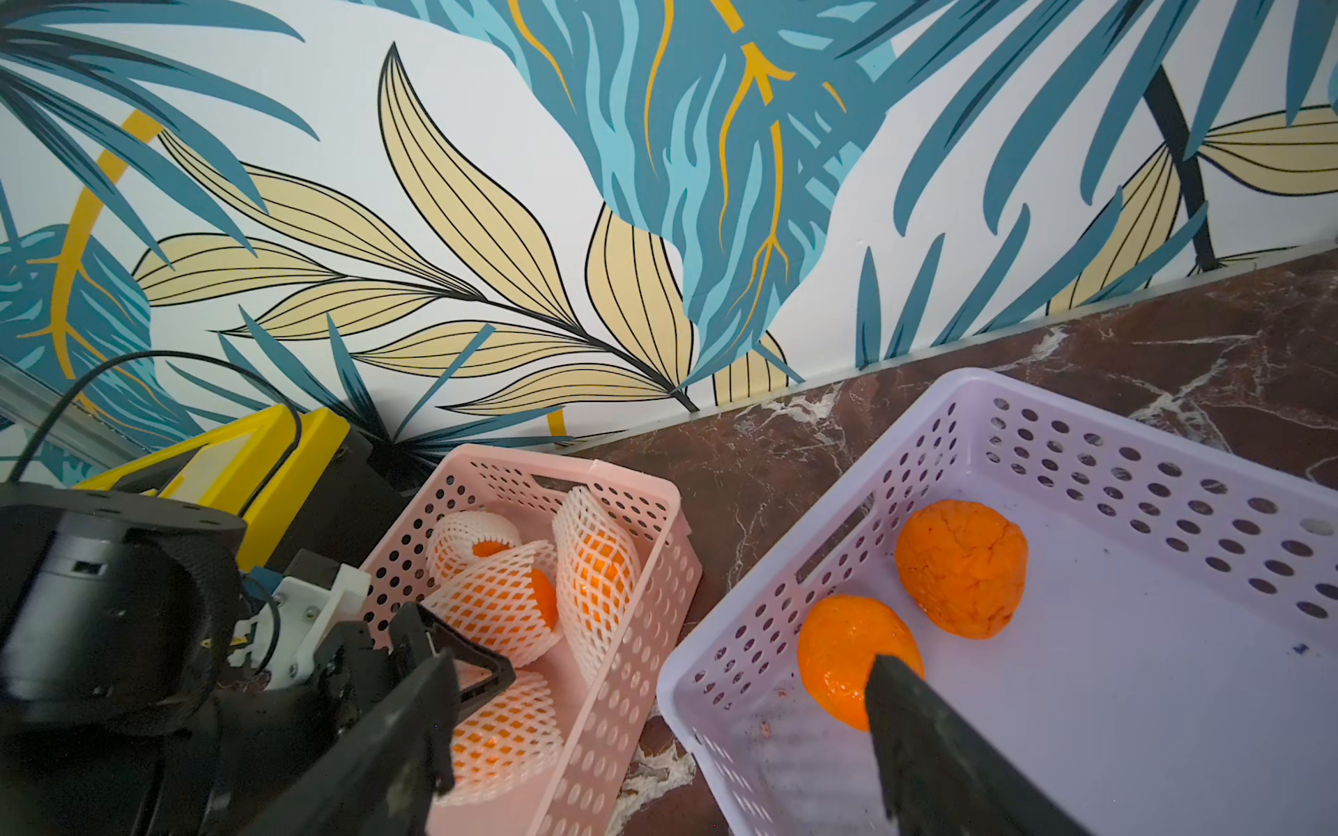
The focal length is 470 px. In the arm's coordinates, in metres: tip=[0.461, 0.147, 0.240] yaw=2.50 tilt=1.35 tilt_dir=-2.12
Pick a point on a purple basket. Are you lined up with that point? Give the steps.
Purple basket: pixel (1085, 465)
Where the gripper would land if lowered vertically: below the picture
Gap right in the picture ≈ 0.185 m
Gap up in the picture ≈ 0.141 m
Picture right, in the arm's axes = (cos(yaw), sin(yaw)) = (cos(2.50), sin(2.50)) = (-0.801, 0.598)
Picture up, in the arm's axes = (-sin(yaw), cos(yaw)) = (-0.598, -0.801)
Move = gap right × picture right + gap up × picture up = 0.185 × (-0.801, 0.598) + 0.141 × (-0.598, -0.801) = (-0.233, -0.002) m
New position = tip + move = (0.461, 0.147) + (-0.233, -0.002) = (0.228, 0.145) m
Length of the move = √((-0.233)² + (-0.002)²) = 0.233 m
Lined up (within 0.02 m)? 0.233 ≥ 0.02, so no
